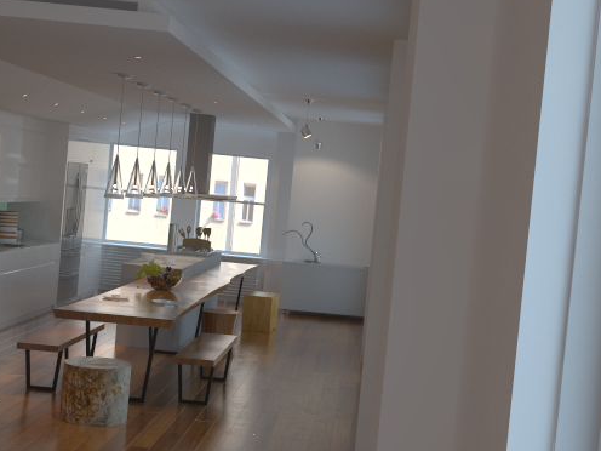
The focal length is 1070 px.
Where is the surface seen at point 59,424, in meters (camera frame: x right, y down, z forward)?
(-1.63, 1.36, 7.45)

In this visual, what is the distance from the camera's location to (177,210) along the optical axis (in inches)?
624

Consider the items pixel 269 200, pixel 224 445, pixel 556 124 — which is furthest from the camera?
pixel 269 200

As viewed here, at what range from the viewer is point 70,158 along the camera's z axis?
44.4 ft

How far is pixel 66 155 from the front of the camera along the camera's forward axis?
524 inches

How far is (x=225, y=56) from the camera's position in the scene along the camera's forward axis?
829cm

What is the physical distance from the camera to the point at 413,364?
1789 mm

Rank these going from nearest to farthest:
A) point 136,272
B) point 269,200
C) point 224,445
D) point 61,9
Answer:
1. point 61,9
2. point 224,445
3. point 136,272
4. point 269,200

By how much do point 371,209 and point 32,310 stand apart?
4.98 m

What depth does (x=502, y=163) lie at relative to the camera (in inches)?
57.7

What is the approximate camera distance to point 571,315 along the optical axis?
1152mm

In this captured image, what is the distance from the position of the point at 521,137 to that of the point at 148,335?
993cm

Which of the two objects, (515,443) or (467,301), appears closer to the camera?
(515,443)

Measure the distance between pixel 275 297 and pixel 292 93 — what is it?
10.0ft

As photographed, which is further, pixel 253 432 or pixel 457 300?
pixel 253 432

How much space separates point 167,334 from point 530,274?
32.8ft

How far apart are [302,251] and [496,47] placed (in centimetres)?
1352

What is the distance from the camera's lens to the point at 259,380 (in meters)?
9.73

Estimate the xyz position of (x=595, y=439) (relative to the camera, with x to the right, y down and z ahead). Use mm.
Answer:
(323, 234, 1154)

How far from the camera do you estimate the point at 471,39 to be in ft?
5.79

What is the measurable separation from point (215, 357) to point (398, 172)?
6.40 meters

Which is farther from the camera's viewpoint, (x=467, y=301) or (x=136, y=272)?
(x=136, y=272)

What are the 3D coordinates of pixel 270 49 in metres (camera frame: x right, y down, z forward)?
(-0.20, -1.23, 7.55)
